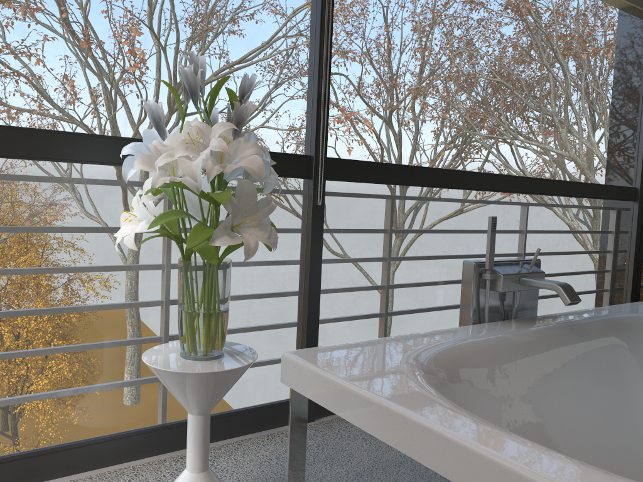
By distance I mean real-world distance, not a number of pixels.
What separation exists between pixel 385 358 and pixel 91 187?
2506mm

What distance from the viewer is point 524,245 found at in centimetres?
562

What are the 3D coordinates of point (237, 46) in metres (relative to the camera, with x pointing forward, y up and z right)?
(3.56, 1.21, -0.54)

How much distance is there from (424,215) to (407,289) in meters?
12.9

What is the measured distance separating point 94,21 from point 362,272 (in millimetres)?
14211

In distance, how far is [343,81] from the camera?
3.76 m

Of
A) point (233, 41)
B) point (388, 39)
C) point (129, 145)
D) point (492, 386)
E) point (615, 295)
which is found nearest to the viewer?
point (129, 145)

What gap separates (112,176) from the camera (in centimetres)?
332

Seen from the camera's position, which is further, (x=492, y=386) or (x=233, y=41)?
(x=233, y=41)

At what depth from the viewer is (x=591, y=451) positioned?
180 cm

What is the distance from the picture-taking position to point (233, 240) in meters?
1.30

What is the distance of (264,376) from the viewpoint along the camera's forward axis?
130 inches

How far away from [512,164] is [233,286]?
235 centimetres

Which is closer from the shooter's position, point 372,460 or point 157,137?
point 157,137

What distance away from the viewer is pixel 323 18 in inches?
84.7

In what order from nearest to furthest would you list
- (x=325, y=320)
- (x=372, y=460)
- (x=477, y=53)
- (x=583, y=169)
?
(x=372, y=460)
(x=325, y=320)
(x=583, y=169)
(x=477, y=53)

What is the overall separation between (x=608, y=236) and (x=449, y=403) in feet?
21.9

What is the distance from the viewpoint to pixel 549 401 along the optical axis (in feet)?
5.90

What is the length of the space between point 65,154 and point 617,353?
2051mm

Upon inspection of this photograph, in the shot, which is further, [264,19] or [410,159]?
[410,159]

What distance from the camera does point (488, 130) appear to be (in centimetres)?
1410

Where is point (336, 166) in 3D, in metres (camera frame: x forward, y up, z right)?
(2.27, 0.28, 0.06)

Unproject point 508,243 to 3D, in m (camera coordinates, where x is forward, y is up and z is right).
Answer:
(4.25, -0.06, 1.43)
